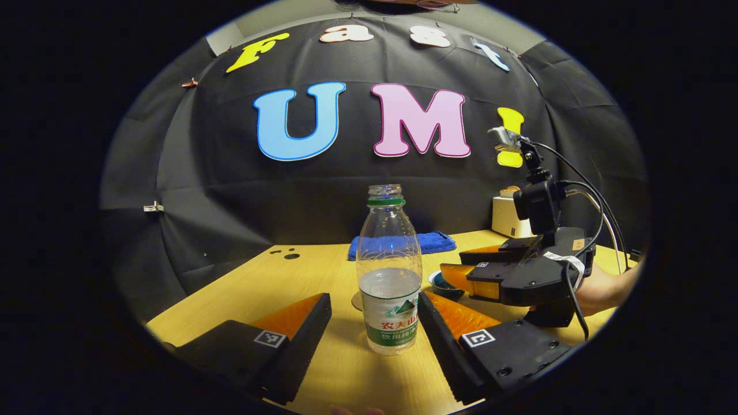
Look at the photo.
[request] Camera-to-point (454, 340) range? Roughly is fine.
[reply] 68 mm
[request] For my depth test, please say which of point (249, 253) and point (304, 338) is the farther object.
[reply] point (249, 253)
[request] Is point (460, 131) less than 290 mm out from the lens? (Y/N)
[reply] N
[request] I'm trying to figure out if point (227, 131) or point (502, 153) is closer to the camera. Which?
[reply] point (227, 131)
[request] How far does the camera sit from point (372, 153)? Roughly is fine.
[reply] 553 mm
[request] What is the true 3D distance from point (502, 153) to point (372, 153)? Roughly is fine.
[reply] 546 mm
